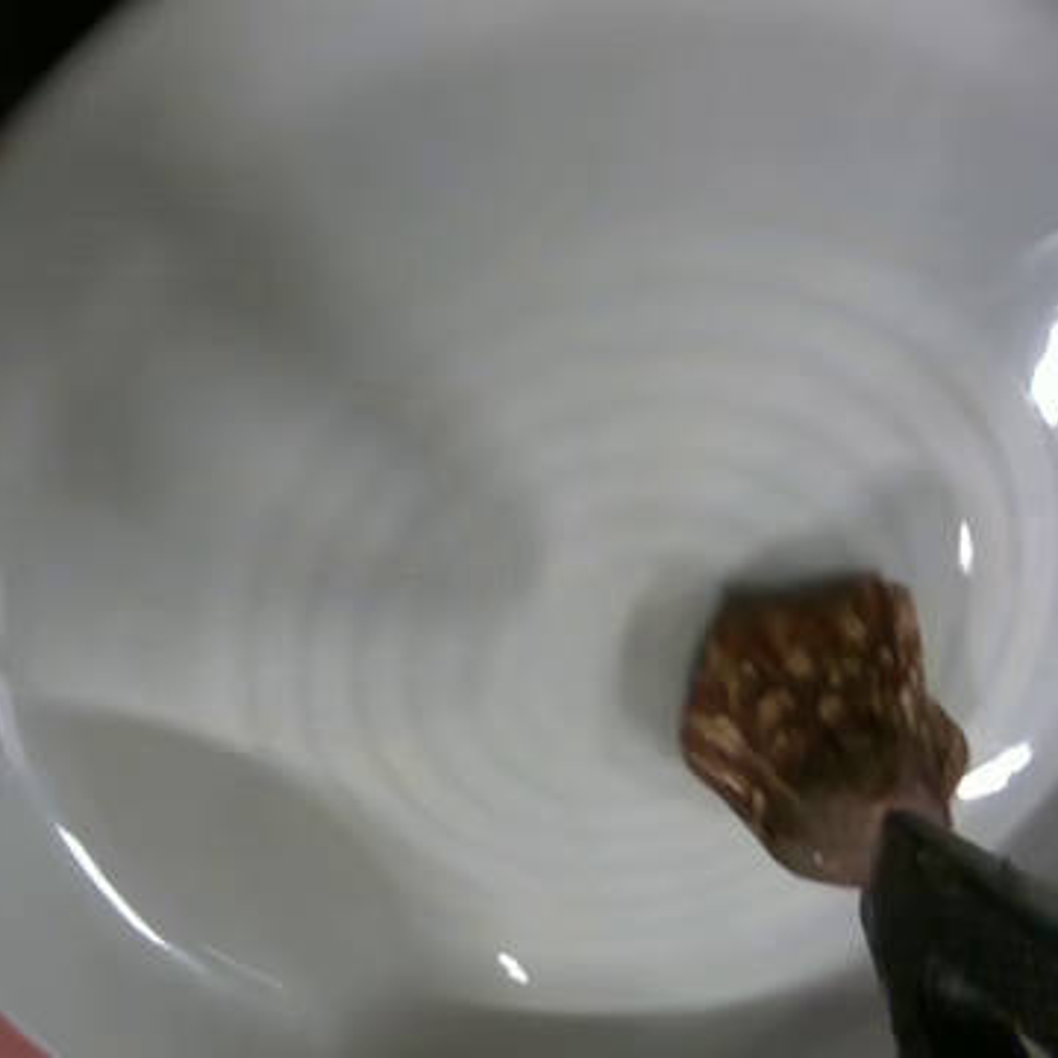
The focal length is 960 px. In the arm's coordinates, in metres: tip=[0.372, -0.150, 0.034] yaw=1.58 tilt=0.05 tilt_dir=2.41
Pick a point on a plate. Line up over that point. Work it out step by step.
Plate: pixel (368, 530)
Going straight down, the gripper lands at: (410, 681)
Error right in the picture ≈ -0.005 m
Error up in the picture ≈ 0.023 m
Picture right, in the arm's axes = (cos(yaw), sin(yaw)) = (cos(1.58), sin(1.58)) = (-0.009, 1.000)
Picture up, in the arm's axes = (-sin(yaw), cos(yaw)) = (-1.000, -0.009)
Move = error right × picture right + error up × picture up = -0.005 × (-0.009, 1.000) + 0.023 × (-1.000, -0.009) = (-0.023, -0.005) m
Goal = tip + move = (0.372, -0.150) + (-0.023, -0.005) = (0.349, -0.155) m
Distance to move = √((-0.023)² + (-0.005)²) = 0.024 m
Already lined up (within 0.02 m)? 0.024 ≥ 0.02, so no
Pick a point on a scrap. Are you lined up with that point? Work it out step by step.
Scrap: pixel (821, 721)
Going straight down, the gripper lands at: (410, 681)
Error right in the picture ≈ 0.048 m
Error up in the picture ≈ 0.005 m (as if seen from straight overhead; perspective puts the point's pixel below the landing spot)
Picture right, in the arm's axes = (cos(yaw), sin(yaw)) = (cos(1.58), sin(1.58)) = (-0.009, 1.000)
Picture up, in the arm's axes = (-sin(yaw), cos(yaw)) = (-1.000, -0.009)
Move = error right × picture right + error up × picture up = 0.048 × (-0.009, 1.000) + 0.005 × (-1.000, -0.009) = (-0.005, 0.048) m
Goal = tip + move = (0.372, -0.150) + (-0.005, 0.048) = (0.367, -0.102) m
Distance to move = √((-0.005)² + 0.048²) = 0.048 m
Lined up (within 0.02 m)? 0.048 ≥ 0.02, so no
